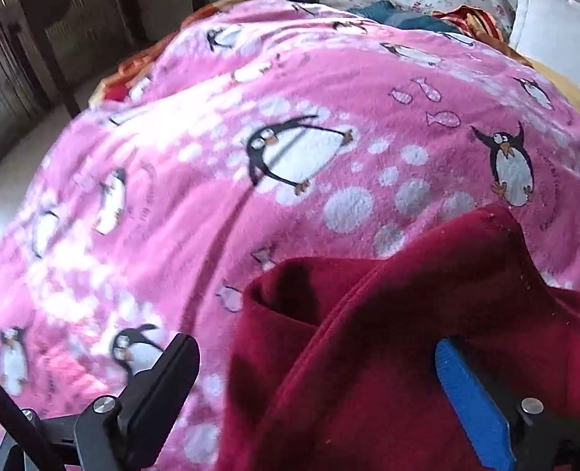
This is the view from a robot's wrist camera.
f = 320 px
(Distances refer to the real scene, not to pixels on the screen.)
How much is the distance from pixel (x=113, y=259) to pixel (x=368, y=173)? A rough figure will do. 15 centimeters
Taking 30 centimeters as the threshold, is the pink penguin blanket at (x=218, y=180) beyond it from the camera? Yes or no? no
